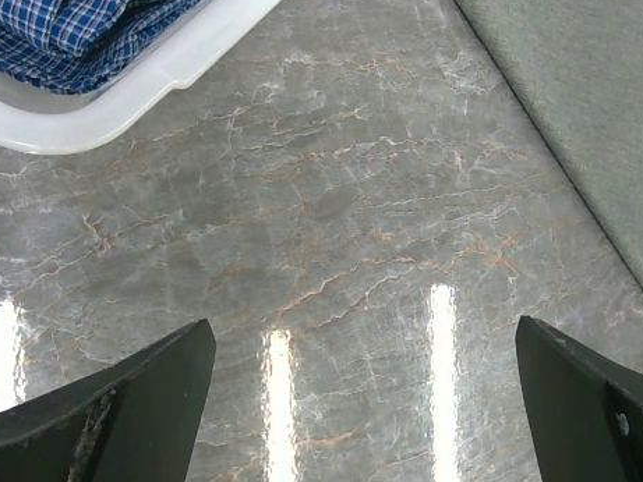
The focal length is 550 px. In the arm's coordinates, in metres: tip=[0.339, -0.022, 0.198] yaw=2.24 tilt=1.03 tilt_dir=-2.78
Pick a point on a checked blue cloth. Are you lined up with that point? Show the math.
Checked blue cloth: at (69, 2)
Spot straight below the gripper: (217, 318)
Error right in the image ≈ -0.079 m
Error up in the image ≈ 0.130 m
Image right, in the arm's axes = (cos(yaw), sin(yaw)) = (cos(2.24), sin(2.24)) = (-0.620, 0.784)
Image up, in the arm's axes = (-sin(yaw), cos(yaw)) = (-0.784, -0.620)
Move = error right × image right + error up × image up = -0.079 × (-0.620, 0.784) + 0.130 × (-0.784, -0.620) = (-0.053, -0.143) m
New position = tip + move = (0.339, -0.022) + (-0.053, -0.143) = (0.286, -0.165) m
Distance to move = √((-0.053)² + (-0.143)²) = 0.153 m
Lined up (within 0.02 m)? 0.153 ≥ 0.02, so no
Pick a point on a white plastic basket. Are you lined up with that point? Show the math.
White plastic basket: at (28, 120)
Spot straight below the gripper: (217, 318)
Error right in the image ≈ -0.088 m
Error up in the image ≈ 0.071 m
Image right, in the arm's axes = (cos(yaw), sin(yaw)) = (cos(2.24), sin(2.24)) = (-0.620, 0.784)
Image up, in the arm's axes = (-sin(yaw), cos(yaw)) = (-0.784, -0.620)
Move = error right × image right + error up × image up = -0.088 × (-0.620, 0.784) + 0.071 × (-0.784, -0.620) = (-0.001, -0.113) m
New position = tip + move = (0.339, -0.022) + (-0.001, -0.113) = (0.338, -0.135) m
Distance to move = √((-0.001)² + (-0.113)²) = 0.113 m
Lined up (within 0.02 m)? 0.113 ≥ 0.02, so no
